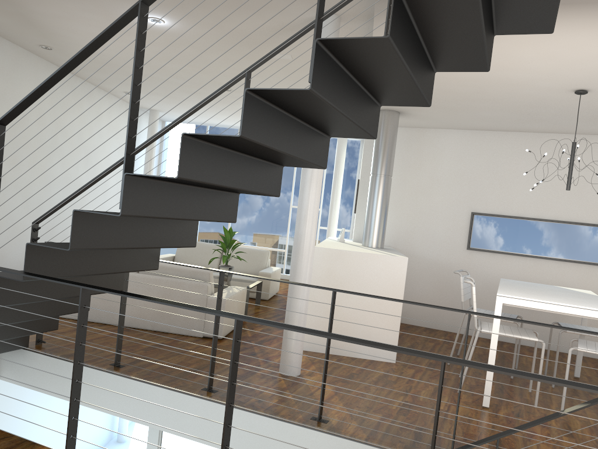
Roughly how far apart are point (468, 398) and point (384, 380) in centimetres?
56

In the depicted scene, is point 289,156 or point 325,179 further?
point 325,179

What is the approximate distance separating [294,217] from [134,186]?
6589 mm

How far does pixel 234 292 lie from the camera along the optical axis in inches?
179

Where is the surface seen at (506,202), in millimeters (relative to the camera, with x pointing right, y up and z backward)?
(2185, 373, -5449)

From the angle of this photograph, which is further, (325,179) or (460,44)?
(325,179)

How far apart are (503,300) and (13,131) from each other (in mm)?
4710

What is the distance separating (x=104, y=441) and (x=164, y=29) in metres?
6.27

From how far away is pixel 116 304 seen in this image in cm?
428

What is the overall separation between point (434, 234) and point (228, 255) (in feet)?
7.48

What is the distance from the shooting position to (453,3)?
1710mm

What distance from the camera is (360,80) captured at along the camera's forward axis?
2.15 meters

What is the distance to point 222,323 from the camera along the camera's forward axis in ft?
13.7

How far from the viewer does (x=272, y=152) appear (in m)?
2.18

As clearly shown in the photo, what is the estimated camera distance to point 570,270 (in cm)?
522

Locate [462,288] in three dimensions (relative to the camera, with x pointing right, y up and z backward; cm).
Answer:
(133, -41, -422)

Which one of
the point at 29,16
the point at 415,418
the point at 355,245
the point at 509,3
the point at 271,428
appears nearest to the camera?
the point at 509,3

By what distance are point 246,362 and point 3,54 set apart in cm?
371

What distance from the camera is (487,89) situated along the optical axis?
397 cm

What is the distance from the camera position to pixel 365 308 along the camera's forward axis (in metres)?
4.12

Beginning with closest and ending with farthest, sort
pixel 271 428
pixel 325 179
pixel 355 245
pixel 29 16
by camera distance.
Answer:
1. pixel 271 428
2. pixel 29 16
3. pixel 355 245
4. pixel 325 179

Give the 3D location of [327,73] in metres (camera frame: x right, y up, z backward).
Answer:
(0.10, 0.59, -1.84)

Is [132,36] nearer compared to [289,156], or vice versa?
[289,156]
